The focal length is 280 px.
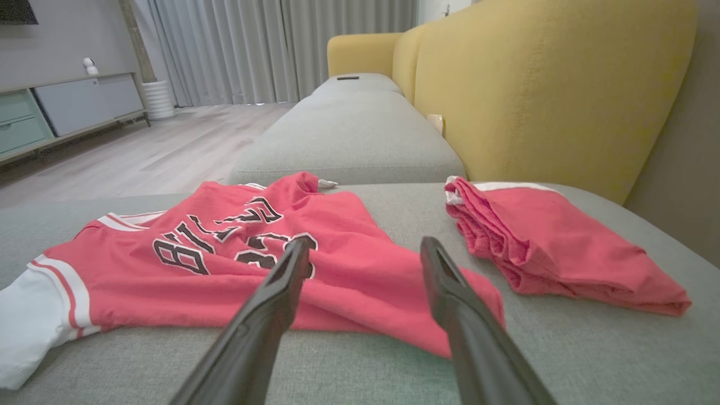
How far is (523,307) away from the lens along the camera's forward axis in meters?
0.211

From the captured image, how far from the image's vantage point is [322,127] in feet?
2.487

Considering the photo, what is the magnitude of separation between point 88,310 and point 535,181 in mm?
663

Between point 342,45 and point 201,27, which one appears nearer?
point 342,45

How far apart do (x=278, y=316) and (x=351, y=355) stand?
119mm

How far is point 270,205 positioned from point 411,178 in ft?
1.205

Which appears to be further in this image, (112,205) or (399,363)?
(112,205)

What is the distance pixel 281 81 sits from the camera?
11.057ft

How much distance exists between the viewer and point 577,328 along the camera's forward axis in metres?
0.195

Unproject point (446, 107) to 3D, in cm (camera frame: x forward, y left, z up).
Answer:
(85.9, -26.9, 36.8)

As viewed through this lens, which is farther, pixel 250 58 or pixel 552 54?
pixel 250 58

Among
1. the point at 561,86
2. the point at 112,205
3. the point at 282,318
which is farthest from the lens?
the point at 561,86

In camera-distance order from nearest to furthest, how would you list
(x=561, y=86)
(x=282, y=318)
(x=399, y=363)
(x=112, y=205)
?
(x=282, y=318) → (x=399, y=363) → (x=112, y=205) → (x=561, y=86)

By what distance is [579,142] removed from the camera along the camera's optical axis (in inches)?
19.53

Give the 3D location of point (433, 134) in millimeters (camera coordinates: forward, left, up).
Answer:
(749, -199, 245)

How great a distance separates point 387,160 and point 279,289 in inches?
22.08

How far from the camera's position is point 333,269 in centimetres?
21.0

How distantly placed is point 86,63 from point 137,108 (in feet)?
1.676

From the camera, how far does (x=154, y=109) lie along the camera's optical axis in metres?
2.762

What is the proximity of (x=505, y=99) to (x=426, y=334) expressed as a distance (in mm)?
512

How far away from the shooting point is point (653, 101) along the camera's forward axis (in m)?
0.452

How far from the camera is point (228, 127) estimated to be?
7.963 feet

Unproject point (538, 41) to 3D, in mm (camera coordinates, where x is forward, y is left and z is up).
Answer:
(440, -290, 301)
